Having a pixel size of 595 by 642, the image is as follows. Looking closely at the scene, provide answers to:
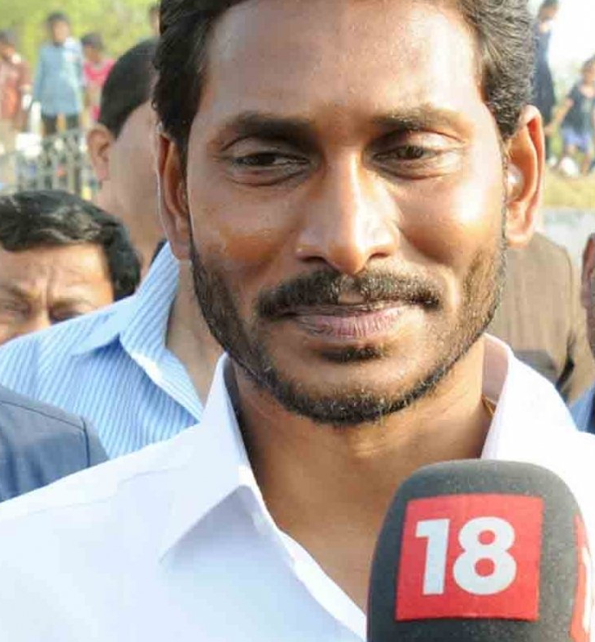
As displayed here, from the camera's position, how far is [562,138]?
2478 centimetres

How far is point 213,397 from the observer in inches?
95.2

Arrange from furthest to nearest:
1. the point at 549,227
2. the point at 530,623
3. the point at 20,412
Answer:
the point at 549,227 > the point at 20,412 > the point at 530,623

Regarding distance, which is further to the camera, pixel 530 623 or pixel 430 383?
pixel 430 383

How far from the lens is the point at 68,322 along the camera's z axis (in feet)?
16.0

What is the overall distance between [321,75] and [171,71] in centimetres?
33

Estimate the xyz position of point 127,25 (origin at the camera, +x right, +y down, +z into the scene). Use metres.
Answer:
(-5.65, -9.84, 65.19)

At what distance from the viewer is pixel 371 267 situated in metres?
2.23

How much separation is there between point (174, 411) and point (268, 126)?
225 centimetres

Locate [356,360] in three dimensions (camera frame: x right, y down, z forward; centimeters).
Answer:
(7, 5, 227)

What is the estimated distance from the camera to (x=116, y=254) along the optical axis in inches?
272

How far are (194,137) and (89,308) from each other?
4.29 meters

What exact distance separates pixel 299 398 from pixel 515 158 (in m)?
0.52

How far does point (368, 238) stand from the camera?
222 cm

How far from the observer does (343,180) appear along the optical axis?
2239 mm

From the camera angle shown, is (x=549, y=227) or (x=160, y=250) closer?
(x=160, y=250)

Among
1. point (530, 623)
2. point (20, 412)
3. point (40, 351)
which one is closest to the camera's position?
point (530, 623)

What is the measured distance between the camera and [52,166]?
20.1 meters

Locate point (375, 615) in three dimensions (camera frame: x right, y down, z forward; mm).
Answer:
(70, 266, 1737)

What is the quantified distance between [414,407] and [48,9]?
2449 inches

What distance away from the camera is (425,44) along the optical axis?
92.5 inches

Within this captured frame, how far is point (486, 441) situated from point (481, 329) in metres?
0.15

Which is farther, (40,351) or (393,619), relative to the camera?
(40,351)
